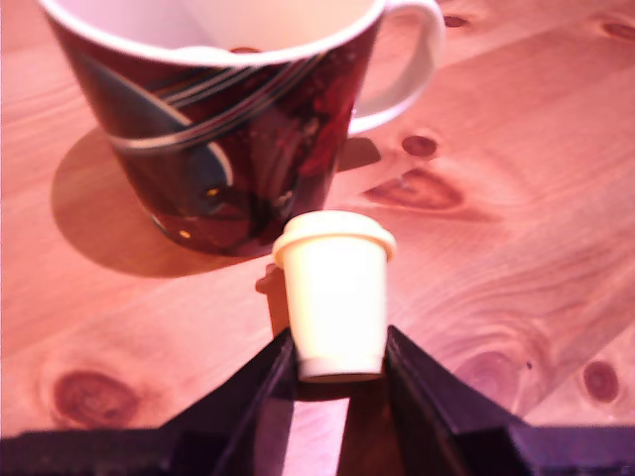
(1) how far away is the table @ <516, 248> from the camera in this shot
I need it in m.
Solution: The range from the camera to the table @ <516, 248> is 0.166 m.
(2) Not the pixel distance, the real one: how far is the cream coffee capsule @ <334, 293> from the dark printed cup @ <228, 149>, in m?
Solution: Measured in 3D, the distance from the cream coffee capsule @ <334, 293> to the dark printed cup @ <228, 149> is 0.045 m.
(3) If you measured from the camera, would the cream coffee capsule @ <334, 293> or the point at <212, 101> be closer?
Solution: Depth-wise, of the cream coffee capsule @ <334, 293> and the point at <212, 101>, the nearer is the point at <212, 101>.
